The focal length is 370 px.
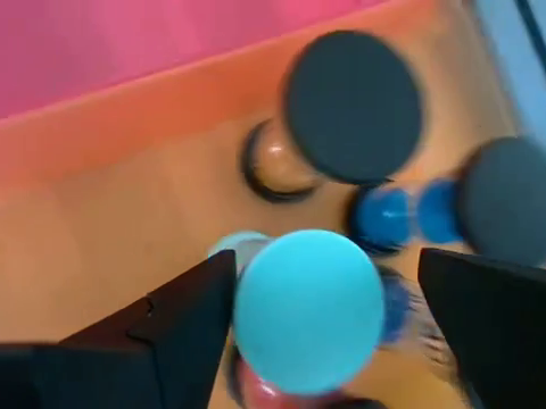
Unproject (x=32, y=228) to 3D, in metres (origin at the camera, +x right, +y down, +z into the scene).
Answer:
(-0.110, 0.011, 0.176)

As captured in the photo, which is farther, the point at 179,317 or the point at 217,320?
the point at 217,320

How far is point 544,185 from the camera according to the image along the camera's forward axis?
122 millimetres

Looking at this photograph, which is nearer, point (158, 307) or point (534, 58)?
point (158, 307)

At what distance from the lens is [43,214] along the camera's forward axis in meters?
0.18

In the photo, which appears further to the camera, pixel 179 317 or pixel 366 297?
pixel 366 297

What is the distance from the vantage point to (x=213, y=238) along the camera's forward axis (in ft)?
0.64

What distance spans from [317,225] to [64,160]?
126mm

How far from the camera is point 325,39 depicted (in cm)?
10.7

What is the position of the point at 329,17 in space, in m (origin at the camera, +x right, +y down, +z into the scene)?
(0.034, -0.112, 0.219)

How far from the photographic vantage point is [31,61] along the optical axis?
0.18 meters

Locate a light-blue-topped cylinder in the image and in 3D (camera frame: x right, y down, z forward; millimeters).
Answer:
(311, 298), at (10, 25, 98)

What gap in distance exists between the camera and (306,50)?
105 millimetres

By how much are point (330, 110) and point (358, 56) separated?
20mm

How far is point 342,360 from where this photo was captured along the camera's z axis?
0.10 meters

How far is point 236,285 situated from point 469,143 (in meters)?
0.20

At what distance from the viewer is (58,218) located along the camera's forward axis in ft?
0.59

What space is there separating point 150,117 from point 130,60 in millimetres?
57
